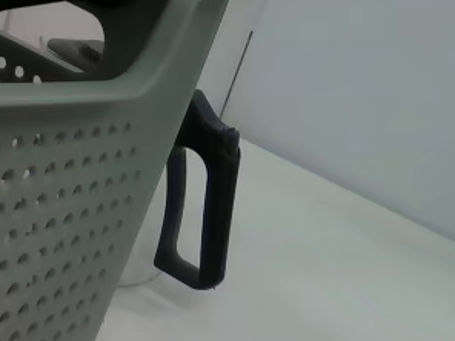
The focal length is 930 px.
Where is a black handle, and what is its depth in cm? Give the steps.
Position in the image: (202, 134)
Edge pixels: (187, 285), (212, 108)
Size in the image = sqrt((212 - 187)**2 + (285 - 108)**2) = 179 px
Actual size ~ 10.1 cm
Distance from the camera = focal length * actual size / size in the image = 930 * 10.1 / 179 = 52.5 cm
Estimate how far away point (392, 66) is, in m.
0.94
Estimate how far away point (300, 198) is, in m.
0.86
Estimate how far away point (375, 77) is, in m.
0.95
